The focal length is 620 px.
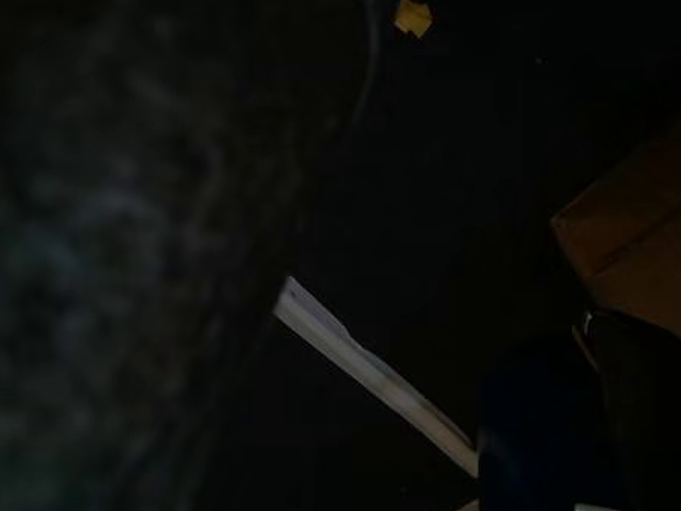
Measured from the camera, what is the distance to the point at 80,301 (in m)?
0.077

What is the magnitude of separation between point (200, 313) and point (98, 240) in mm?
17

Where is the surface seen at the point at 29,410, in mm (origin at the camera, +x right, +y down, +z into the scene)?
(-34, 17, 69)

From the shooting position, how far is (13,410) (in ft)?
0.223

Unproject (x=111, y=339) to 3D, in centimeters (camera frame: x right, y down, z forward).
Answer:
(-2.9, 1.1, 7.8)

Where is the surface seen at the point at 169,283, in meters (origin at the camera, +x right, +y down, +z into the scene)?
(-0.024, 0.004, 0.087)

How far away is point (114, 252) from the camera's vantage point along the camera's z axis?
81mm

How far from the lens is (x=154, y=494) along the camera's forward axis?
0.247 ft

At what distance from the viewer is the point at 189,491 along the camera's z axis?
8.2 centimetres

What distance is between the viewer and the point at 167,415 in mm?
81

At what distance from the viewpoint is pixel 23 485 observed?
2.55 inches

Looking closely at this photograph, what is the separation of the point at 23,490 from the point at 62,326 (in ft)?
0.062

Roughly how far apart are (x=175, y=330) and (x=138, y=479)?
2.0 cm

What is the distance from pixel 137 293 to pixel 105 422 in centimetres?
1.7

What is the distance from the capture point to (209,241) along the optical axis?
0.098m

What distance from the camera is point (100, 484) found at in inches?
2.76
